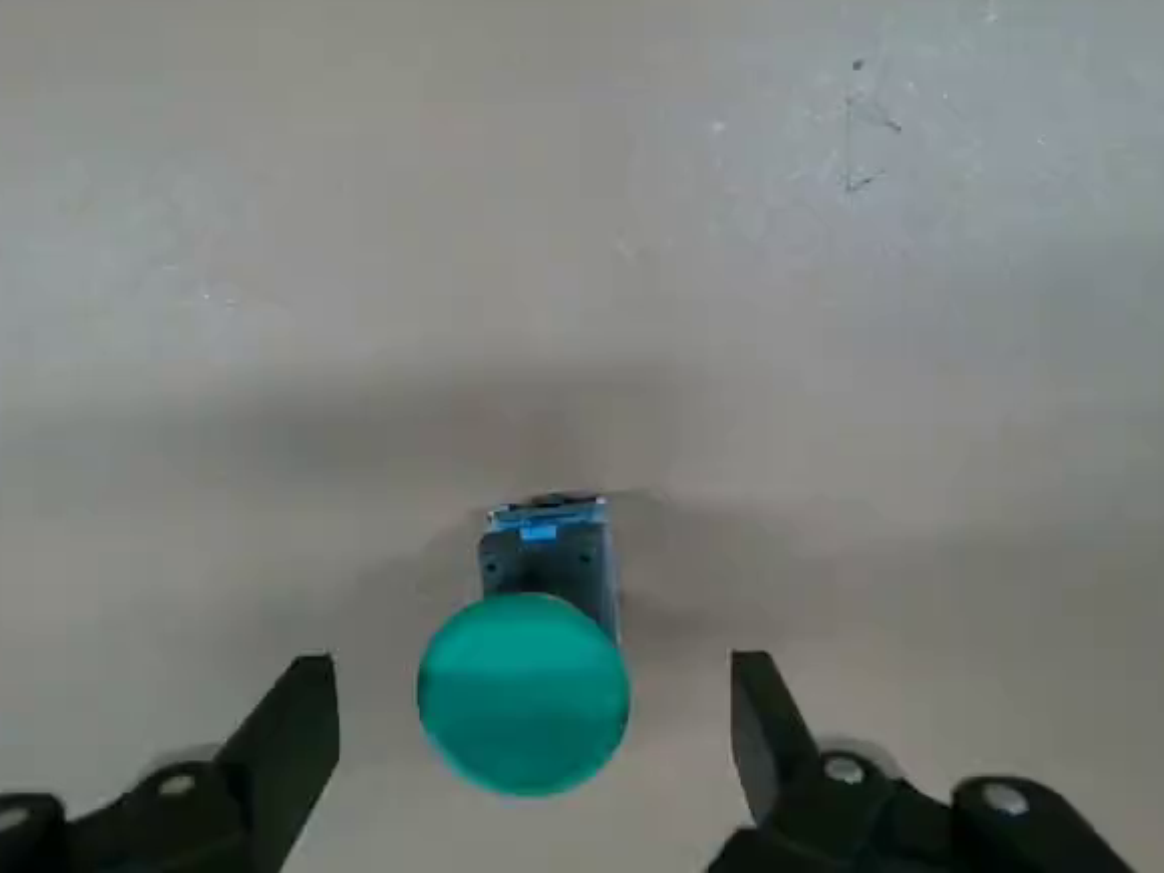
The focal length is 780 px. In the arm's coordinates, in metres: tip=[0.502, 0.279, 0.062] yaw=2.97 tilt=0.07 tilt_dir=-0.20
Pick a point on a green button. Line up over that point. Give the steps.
Green button: at (524, 691)
Going straight down, the gripper lands at: (540, 667)
Offset right in the picture ≈ 0.000 m
Offset up in the picture ≈ 0.004 m
Picture right, in the arm's axes = (cos(yaw), sin(yaw)) = (cos(2.97), sin(2.97)) = (-0.985, 0.171)
Picture up, in the arm's axes = (-sin(yaw), cos(yaw)) = (-0.171, -0.985)
Move = offset right * picture right + offset up * picture up = 0.000 * (-0.985, 0.171) + 0.004 * (-0.171, -0.985) = (-0.001, -0.004) m
New position = tip + move = (0.502, 0.279) + (-0.001, -0.004) = (0.501, 0.275) m
Distance to move = sqrt((-0.001)^2 + (-0.004)^2) = 0.004 m
Lined up already (within 0.02 m)? 0.004 < 0.02, so yes
